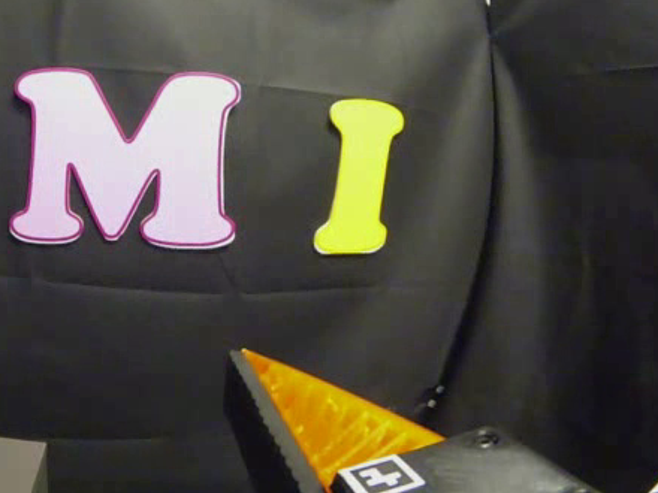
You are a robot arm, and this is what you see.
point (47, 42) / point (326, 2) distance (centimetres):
53.9
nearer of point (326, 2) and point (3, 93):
point (3, 93)
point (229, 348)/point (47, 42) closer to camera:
point (47, 42)
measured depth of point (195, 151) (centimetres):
77.3
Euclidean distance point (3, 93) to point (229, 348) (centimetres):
64.8
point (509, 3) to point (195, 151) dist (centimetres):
85.8
